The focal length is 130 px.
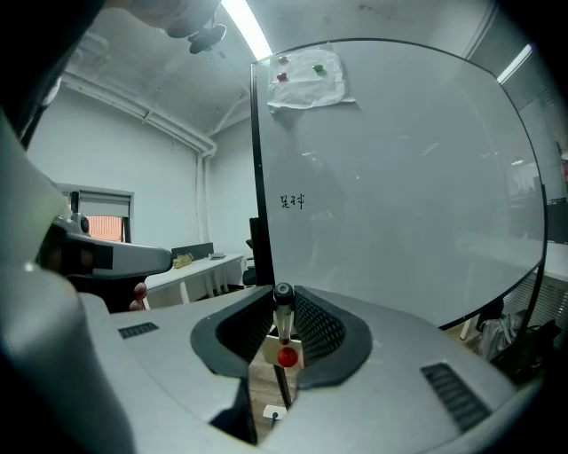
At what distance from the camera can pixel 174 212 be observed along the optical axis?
1.81 metres

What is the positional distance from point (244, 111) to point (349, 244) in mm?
3012

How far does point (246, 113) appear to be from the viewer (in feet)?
6.90

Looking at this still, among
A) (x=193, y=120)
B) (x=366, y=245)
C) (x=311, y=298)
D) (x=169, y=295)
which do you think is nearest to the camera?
(x=311, y=298)

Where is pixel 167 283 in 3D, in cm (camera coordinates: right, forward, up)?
(-117.3, 103.7, -59.6)

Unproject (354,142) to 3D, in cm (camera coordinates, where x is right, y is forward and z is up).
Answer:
(13.9, 21.8, 16.0)

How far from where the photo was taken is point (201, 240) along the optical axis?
7.439ft

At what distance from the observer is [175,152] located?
5.917 feet

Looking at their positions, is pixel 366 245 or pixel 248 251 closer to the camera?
pixel 366 245

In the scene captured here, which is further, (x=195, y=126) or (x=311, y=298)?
(x=195, y=126)

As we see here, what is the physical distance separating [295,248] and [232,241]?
2.36 meters

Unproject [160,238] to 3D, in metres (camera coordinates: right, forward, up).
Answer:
(-1.787, 1.535, -0.197)

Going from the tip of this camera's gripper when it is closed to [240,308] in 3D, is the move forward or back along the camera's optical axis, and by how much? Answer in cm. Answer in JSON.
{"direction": "back", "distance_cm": 3.6}

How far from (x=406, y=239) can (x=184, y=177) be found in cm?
284.7

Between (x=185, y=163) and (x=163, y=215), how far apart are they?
1085 mm

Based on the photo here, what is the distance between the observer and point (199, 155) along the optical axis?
227.2cm

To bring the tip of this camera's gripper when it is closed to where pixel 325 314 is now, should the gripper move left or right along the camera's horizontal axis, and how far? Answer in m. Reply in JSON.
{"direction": "right", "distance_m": 0.032}

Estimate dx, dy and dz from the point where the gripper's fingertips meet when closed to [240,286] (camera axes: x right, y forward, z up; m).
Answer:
(-0.833, 2.350, -1.189)

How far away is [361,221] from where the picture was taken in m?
0.22

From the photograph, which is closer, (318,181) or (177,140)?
(318,181)

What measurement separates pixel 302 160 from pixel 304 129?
0.248 feet

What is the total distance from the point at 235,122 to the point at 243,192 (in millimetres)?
1529

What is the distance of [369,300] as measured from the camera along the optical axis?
0.22 meters

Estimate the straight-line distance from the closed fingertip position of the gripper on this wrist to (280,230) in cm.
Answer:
16.7

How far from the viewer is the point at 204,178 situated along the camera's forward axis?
2400mm

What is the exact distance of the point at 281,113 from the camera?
25.9cm

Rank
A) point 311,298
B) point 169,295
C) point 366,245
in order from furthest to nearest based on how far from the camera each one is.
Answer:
1. point 169,295
2. point 366,245
3. point 311,298
